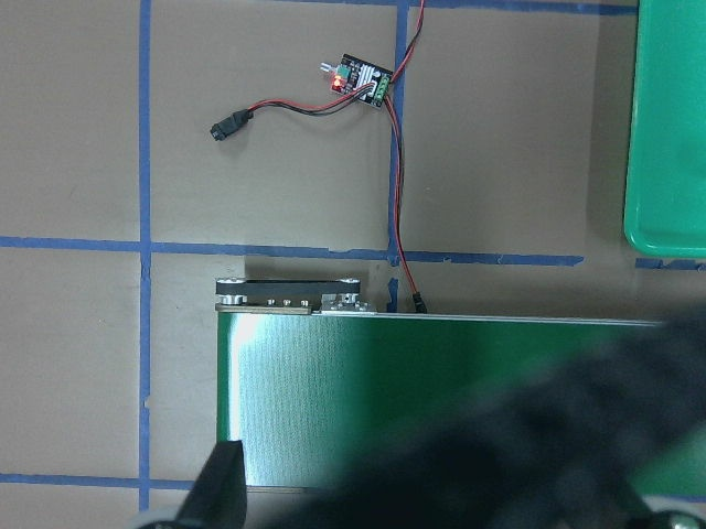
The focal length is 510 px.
Prompt: How distant is the circuit board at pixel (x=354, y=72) from the gripper fingertips?
Response: Around 39.6 centimetres.

